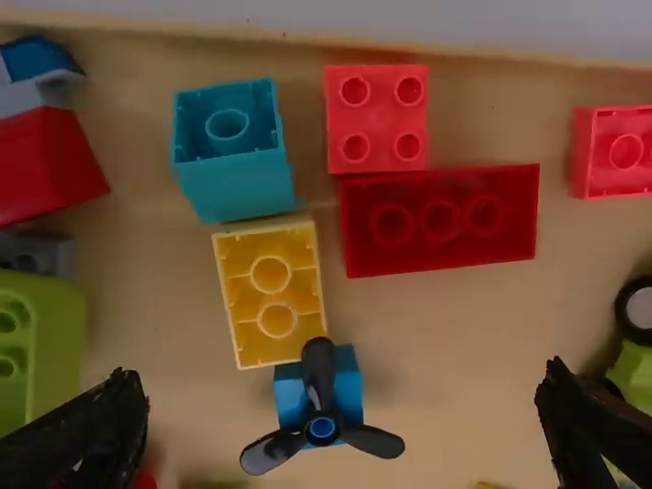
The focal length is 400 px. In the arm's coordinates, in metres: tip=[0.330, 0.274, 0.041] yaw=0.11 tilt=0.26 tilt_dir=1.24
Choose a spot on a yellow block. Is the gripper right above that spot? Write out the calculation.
Yellow block: pixel (268, 259)
Where the gripper would land: (321, 317)
Error right in the picture ~ -0.018 m
Error up in the picture ~ 0.022 m
Picture right, in the arm's axes = (cos(yaw), sin(yaw)) = (cos(0.11), sin(0.11)) = (0.994, 0.110)
Picture up, in the arm's axes = (-sin(yaw), cos(yaw)) = (-0.110, 0.994)
Move = error right * picture right + error up * picture up = -0.018 * (0.994, 0.110) + 0.022 * (-0.110, 0.994) = (-0.020, 0.020) m
Goal = tip + move = (0.330, 0.274) + (-0.020, 0.020) = (0.310, 0.294) m
Length of the move = sqrt((-0.020)**2 + 0.020**2) = 0.028 m
Lined up (within 0.02 m)? 0.028 >= 0.02, so no
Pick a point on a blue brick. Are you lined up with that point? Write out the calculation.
Blue brick: pixel (231, 170)
Where the gripper would land: (321, 317)
Error right in the picture ~ -0.027 m
Error up in the picture ~ 0.051 m
Picture right, in the arm's axes = (cos(yaw), sin(yaw)) = (cos(0.11), sin(0.11)) = (0.994, 0.110)
Picture up, in the arm's axes = (-sin(yaw), cos(yaw)) = (-0.110, 0.994)
Move = error right * picture right + error up * picture up = -0.027 * (0.994, 0.110) + 0.051 * (-0.110, 0.994) = (-0.032, 0.048) m
Goal = tip + move = (0.330, 0.274) + (-0.032, 0.048) = (0.298, 0.322) m
Length of the move = sqrt((-0.032)**2 + 0.048**2) = 0.058 m
Lined up (within 0.02 m)? 0.058 >= 0.02, so no
